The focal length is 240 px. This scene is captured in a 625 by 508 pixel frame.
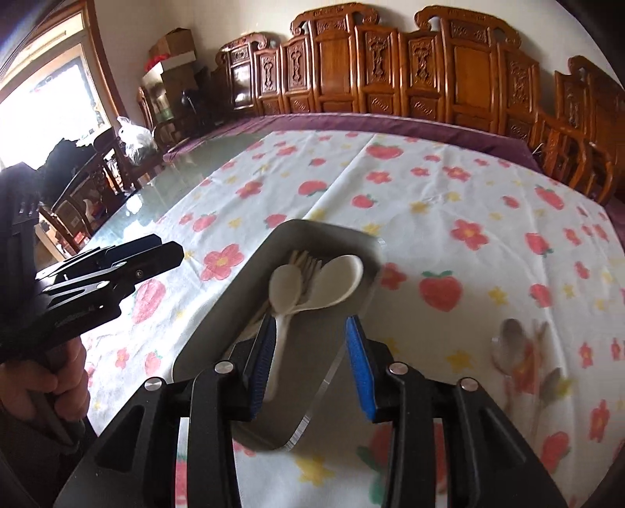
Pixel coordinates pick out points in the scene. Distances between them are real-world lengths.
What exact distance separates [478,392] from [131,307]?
1.354ft

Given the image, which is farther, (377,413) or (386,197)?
(386,197)

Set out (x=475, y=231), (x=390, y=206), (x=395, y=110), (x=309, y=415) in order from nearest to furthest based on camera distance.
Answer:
(x=309, y=415) → (x=475, y=231) → (x=390, y=206) → (x=395, y=110)

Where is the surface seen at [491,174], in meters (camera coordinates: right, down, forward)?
(0.355, -0.175, 0.351)

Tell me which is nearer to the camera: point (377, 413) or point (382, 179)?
point (377, 413)

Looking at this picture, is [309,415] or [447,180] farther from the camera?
[447,180]

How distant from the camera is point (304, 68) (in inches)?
40.49

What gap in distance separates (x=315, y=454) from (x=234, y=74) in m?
1.931

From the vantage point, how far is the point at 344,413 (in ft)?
0.563

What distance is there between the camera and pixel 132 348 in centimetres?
24.6

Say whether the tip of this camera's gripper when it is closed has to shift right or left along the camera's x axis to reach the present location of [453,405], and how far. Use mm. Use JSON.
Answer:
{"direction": "right", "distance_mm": 46}

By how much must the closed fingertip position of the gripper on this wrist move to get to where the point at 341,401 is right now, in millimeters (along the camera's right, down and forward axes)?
(25, 80, 50)

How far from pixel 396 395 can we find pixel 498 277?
24.8 centimetres

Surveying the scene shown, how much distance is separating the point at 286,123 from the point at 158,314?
3.695ft

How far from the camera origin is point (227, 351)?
222mm

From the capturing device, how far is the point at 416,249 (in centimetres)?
27.0

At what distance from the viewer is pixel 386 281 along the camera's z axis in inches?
9.87

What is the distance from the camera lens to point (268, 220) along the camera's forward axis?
360 mm

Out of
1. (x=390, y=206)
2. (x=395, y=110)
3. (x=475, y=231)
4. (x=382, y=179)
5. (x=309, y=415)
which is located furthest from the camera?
(x=395, y=110)

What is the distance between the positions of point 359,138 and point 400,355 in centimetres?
50.7

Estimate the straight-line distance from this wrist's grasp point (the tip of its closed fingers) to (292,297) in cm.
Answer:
10.2

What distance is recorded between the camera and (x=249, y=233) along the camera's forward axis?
348mm

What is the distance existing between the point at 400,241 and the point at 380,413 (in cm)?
24.9

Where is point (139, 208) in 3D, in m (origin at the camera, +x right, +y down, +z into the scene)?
(-0.480, -0.154, 0.537)

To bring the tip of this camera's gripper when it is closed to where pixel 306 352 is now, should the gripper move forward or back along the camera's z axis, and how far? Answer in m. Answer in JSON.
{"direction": "forward", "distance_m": 0.085}

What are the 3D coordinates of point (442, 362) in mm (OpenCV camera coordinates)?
(119, 89, 181)

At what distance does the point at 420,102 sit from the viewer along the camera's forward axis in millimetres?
860
